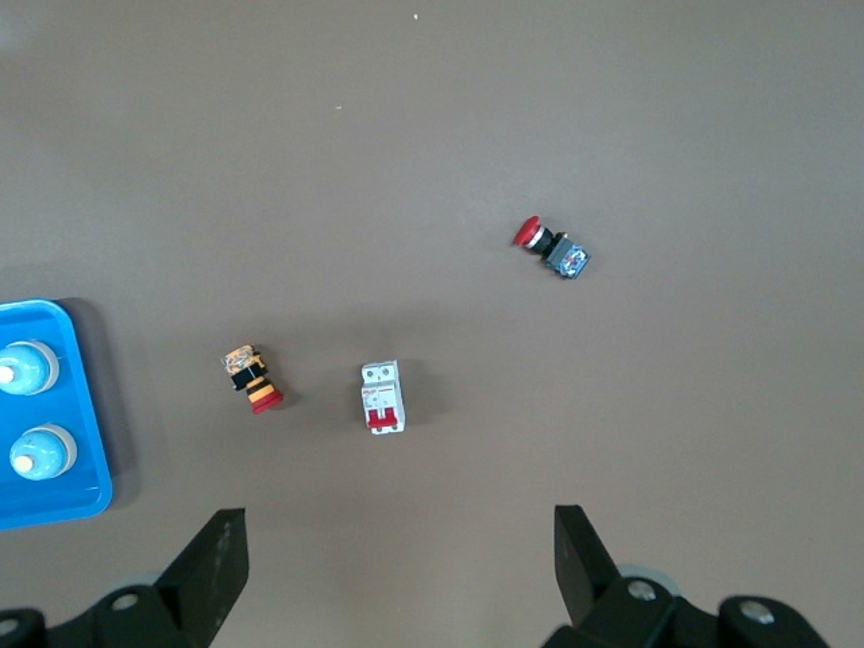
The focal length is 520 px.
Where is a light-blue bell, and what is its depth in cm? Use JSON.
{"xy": [29, 363], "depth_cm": 58.5}
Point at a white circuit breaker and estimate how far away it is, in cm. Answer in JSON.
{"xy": [382, 392], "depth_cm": 56.4}
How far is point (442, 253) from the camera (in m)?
0.600
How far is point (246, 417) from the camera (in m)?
0.628
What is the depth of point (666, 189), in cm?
58.7
